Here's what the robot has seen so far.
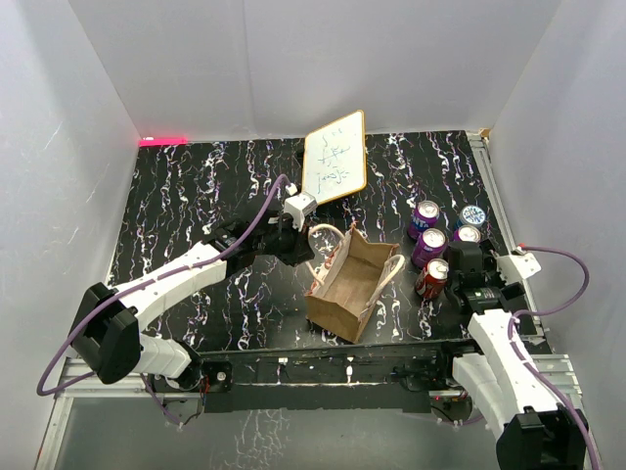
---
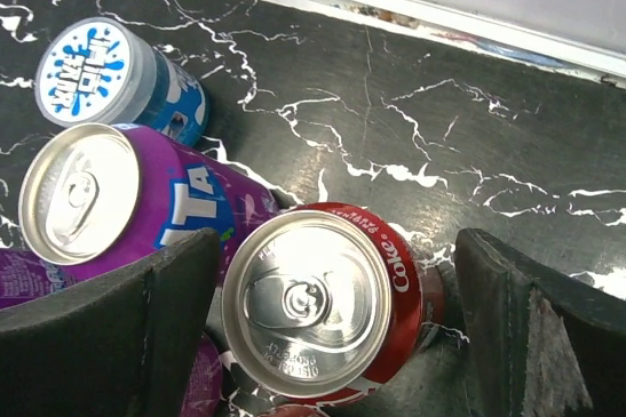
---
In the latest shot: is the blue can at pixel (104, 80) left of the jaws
Yes.
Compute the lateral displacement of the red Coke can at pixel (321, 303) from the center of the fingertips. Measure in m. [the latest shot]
Left 0.004 metres.
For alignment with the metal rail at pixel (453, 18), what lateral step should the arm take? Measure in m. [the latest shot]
Right 0.068 metres.
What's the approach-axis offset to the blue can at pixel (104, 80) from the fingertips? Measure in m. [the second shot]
0.111 metres.
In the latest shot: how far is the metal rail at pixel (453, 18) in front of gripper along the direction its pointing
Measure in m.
0.177 metres.
